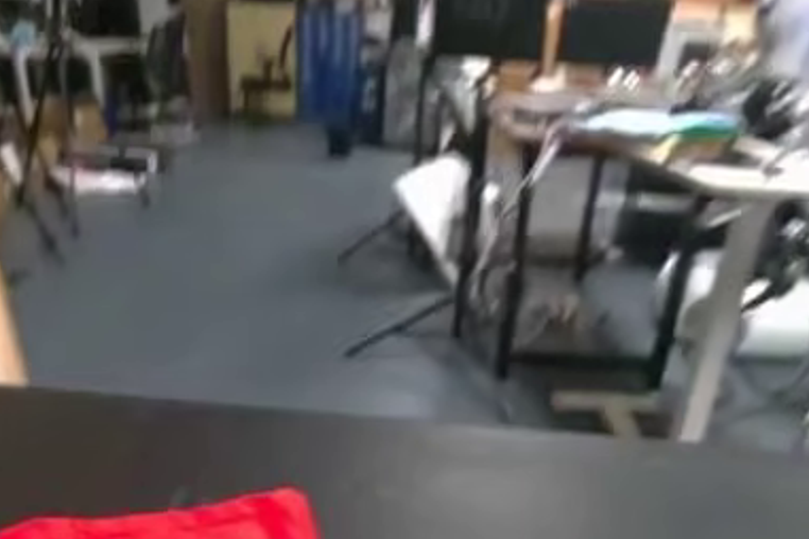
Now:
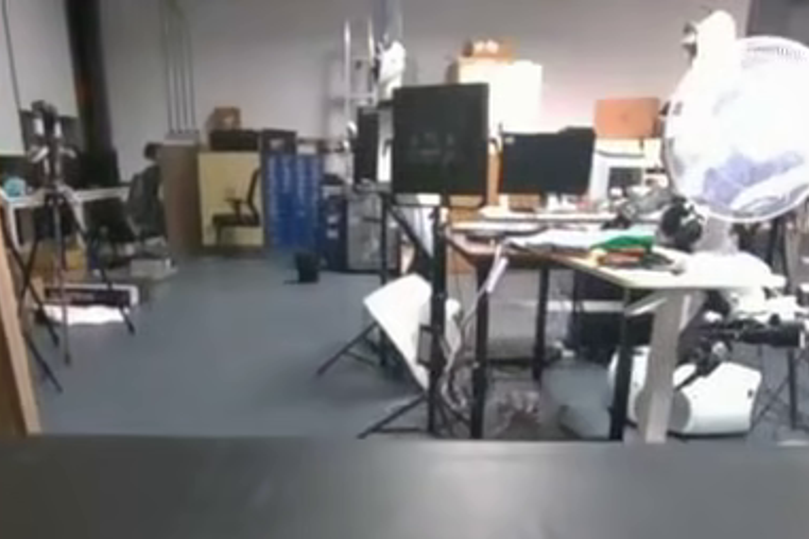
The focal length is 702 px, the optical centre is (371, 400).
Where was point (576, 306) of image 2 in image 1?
[630, 199]
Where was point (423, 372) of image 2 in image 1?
[452, 269]
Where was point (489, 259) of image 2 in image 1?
[536, 145]
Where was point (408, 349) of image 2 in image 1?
[438, 242]
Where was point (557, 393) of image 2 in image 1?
[599, 299]
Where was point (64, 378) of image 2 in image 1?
[69, 253]
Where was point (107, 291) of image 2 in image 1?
[120, 158]
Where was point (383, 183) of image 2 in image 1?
[422, 44]
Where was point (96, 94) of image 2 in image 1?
out of view
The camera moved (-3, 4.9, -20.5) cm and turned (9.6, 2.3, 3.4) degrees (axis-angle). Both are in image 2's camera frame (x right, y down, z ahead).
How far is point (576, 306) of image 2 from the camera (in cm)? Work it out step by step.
Same point in image 1: (630, 199)
Lens distortion: small
With the camera's turn undone = (630, 199) rotated by (-9.6, -2.3, -3.4) degrees = (582, 310)
Disparity in x = 582 - 576 = 6 px, too small to triangulate
Estimated depth ≈ 384.3 cm
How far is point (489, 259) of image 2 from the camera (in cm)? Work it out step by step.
Same point in image 1: (536, 145)
Lens distortion: small
With the camera's turn undone = (536, 145) rotated by (-9.6, -2.3, -3.4) degrees = (489, 265)
Disparity in y = 265 - 259 = 6 px, too small to triangulate
Estimated depth ≈ 218.2 cm
